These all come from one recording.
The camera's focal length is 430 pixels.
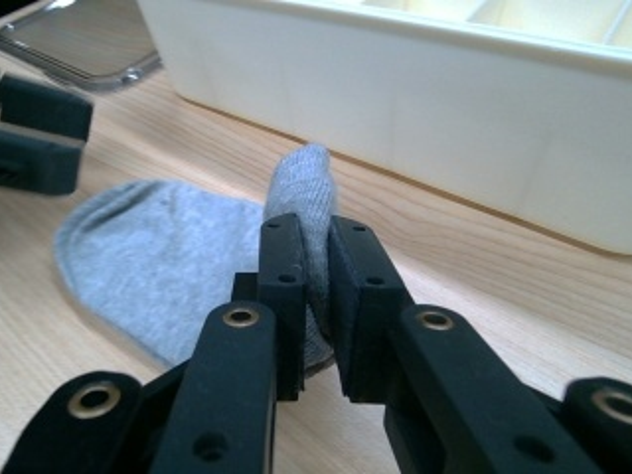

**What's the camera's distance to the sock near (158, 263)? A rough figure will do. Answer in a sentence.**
It's 0.18 metres away.

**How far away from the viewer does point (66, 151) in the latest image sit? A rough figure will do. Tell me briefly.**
Close to 0.16 metres.

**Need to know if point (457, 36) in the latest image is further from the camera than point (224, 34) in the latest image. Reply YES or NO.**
NO.

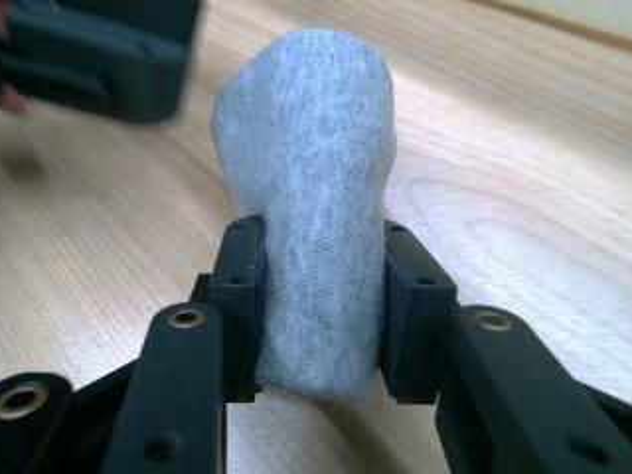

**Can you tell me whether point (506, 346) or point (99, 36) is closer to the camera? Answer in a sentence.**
Pretty sure it's point (506, 346).

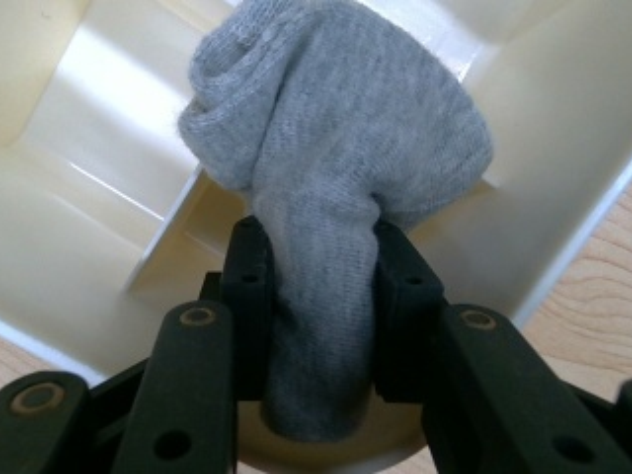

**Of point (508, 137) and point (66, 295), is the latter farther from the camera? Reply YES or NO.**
NO.

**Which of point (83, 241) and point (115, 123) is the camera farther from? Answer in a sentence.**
I'd go with point (115, 123).

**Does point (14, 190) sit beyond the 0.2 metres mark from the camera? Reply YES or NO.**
NO.

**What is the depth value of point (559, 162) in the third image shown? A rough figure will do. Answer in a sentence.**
The camera is 0.08 metres from point (559, 162) in the third image shown.

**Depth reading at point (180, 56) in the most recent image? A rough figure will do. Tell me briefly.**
Close to 0.13 metres.

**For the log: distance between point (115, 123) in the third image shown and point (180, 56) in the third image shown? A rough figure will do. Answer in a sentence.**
That's roughly 0.03 metres.

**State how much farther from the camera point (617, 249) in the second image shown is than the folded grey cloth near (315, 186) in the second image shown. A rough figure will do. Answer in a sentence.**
Point (617, 249) in the second image shown is farther by 0.04 metres.

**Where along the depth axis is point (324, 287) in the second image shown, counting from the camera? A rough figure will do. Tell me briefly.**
0.08 metres from the camera.

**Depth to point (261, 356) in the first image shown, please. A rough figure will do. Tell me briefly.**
About 0.06 metres from the camera.

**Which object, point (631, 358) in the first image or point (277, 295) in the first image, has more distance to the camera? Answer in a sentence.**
That's point (631, 358) in the first image.

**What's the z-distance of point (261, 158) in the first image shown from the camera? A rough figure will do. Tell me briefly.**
Estimated at 0.23 metres.

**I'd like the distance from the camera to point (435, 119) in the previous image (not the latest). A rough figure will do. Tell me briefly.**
Somewhere near 0.14 metres.

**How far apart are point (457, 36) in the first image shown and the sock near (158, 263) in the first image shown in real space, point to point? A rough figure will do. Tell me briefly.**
approx 0.14 metres

